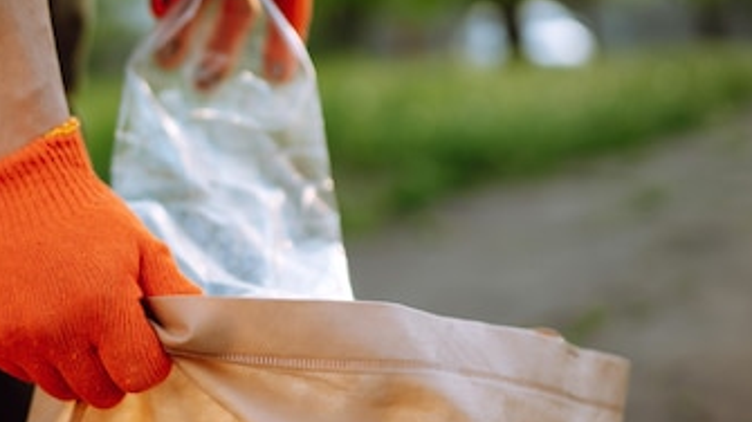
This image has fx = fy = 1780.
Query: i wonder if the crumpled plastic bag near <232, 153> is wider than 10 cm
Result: Yes
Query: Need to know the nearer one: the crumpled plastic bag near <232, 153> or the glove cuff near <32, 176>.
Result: The glove cuff
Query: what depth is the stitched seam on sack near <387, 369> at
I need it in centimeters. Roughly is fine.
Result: About 103 cm
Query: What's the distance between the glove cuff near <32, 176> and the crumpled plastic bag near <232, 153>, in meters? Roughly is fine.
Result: About 0.29 m
